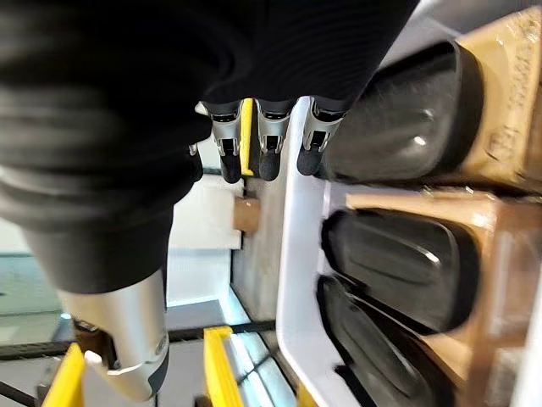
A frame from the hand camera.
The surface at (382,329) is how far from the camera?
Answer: 13.8 in
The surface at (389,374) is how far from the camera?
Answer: 12.9 in
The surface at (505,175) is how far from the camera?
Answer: 9.4 in
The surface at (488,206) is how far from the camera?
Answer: 10.6 in
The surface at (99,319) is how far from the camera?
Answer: 2.7 in
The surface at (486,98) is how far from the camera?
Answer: 10.0 in
